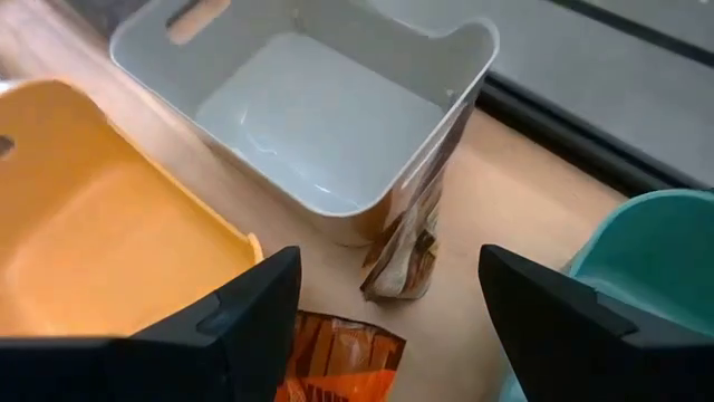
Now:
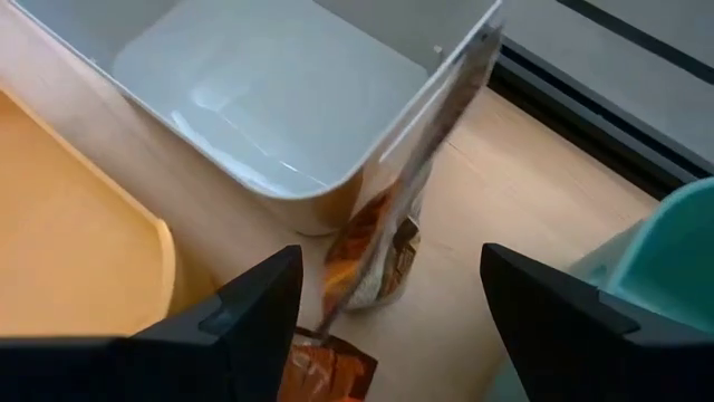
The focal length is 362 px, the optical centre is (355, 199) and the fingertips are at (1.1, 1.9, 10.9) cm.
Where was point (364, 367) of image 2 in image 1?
[395, 346]
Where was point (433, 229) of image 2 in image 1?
[450, 239]
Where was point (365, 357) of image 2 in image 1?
[396, 338]
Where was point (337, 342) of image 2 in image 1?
[374, 326]
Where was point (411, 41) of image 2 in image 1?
[427, 86]
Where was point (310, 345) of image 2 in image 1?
[354, 328]
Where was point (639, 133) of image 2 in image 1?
[622, 152]
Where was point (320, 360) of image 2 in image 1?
[361, 339]
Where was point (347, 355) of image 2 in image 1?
[382, 336]
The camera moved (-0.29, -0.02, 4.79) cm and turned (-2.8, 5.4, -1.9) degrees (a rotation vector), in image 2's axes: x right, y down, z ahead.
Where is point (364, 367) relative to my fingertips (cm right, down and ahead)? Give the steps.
Same point in image 1: (395, 346)
Lens distortion: small
Without the rotation = (395, 346) rotated by (2.8, -5.4, 1.9) degrees = (356, 326)
Disparity in y = 326 − 367 = -41 px
Pixels from centre = 326 − 199 = 127 px
Depth = (focal length × move down − pixels from centre × move ahead) ÷ disparity = (362 × (-0.02) − 127 × 4.79) ÷ (-41) = (-7.24 − 608.33) ÷ (-41) = -615.57 ÷ (-41) = 15.0 cm
Right of the camera = (x − centre x) × depth ÷ focal length = (364 − 355) × 15.0 ÷ 362 = 0.4 cm
Down from the camera = (y − centre y) × depth ÷ focal length = (367 − 199) × 15.0 ÷ 362 = 7.0 cm
From the fingertips = (right, down, depth) − fingertips = (0.4, 7.0, 15.0) − (1.1, 1.9, 10.9) = (-0.7, 5.1, 4.1) cm
Between the fingers? no
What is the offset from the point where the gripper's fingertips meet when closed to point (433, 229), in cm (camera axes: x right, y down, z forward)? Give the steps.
Same point in image 1: (450, 239)
Lens distortion: small
Without the rotation = (450, 239) rotated by (2.8, -5.4, 1.9) degrees = (413, 223)
Disparity in x = 413 − 433 = -20 px
Pixels from centre = 413 − 355 = 58 px
Depth = (focal length × move right − pixels from centre × move ahead) ÷ disparity = (362 × (-0.29) − 58 × 4.79) ÷ (-20) = (-104.98 − 277.82) ÷ (-20) = -382.8 ÷ (-20) = 19.1 cm
Right of the camera = (x − centre x) × depth ÷ focal length = (433 − 355) × 19.1 ÷ 362 = 4.1 cm
Down from the camera = (y − centre y) × depth ÷ focal length = (229 − 199) × 19.1 ÷ 362 = 1.6 cm
From the fingertips = (right, down, depth) − fingertips = (4.1, 1.6, 19.1) − (1.1, 1.9, 10.9) = (3.0, -0.3, 8.2) cm
Between the fingers? no
